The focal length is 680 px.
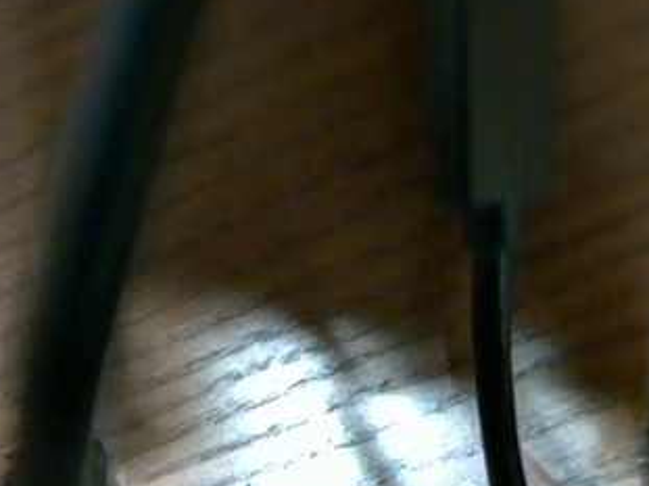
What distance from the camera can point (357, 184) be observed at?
0.090 m

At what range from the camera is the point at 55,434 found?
0.351 feet

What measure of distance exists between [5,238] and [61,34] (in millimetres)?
30

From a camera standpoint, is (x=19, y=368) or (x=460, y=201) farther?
(x=19, y=368)

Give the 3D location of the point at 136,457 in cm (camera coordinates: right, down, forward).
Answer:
(-2.9, 3.4, 10.8)

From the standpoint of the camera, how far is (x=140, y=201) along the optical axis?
0.093 metres

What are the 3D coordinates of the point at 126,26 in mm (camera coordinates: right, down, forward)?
(-25, -27, 86)

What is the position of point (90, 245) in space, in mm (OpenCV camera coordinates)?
(-32, 0, 96)

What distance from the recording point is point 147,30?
0.281ft

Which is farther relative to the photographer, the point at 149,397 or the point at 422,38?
the point at 149,397

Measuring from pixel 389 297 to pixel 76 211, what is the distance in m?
0.045

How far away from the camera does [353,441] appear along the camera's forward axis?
0.103 meters

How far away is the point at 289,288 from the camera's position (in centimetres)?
9.6

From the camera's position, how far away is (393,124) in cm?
8.7

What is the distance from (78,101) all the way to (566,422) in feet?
0.270

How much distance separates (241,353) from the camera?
10.0cm

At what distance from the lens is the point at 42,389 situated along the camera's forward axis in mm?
105

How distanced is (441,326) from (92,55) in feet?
0.193
